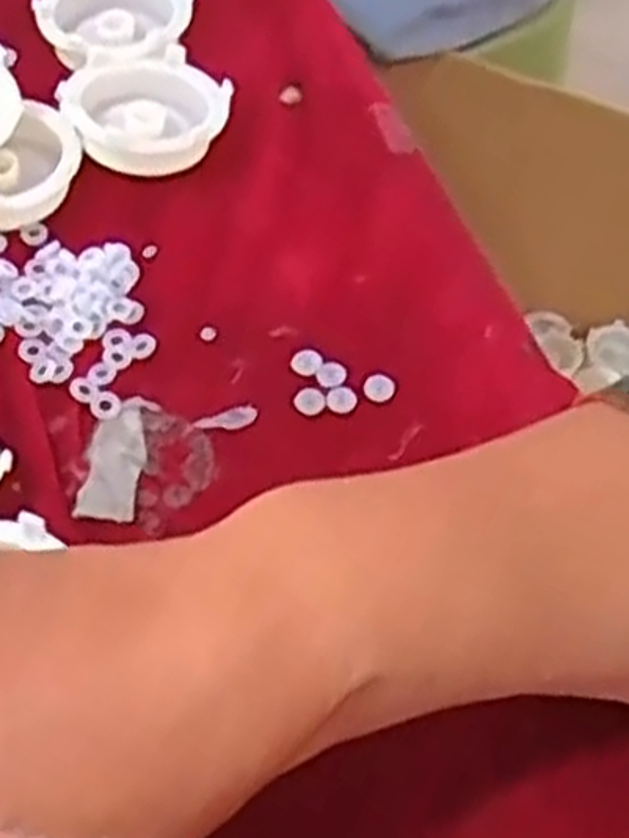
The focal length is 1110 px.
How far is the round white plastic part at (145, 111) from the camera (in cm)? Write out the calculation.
Edge pixels: (55, 96), (233, 96)
True size ≈ 6.6 cm
Size in the image = 233 − 55 = 178 px
Depth = focal length × true size ÷ size in the image = 1110 × 6.6 ÷ 178 = 41.2 cm
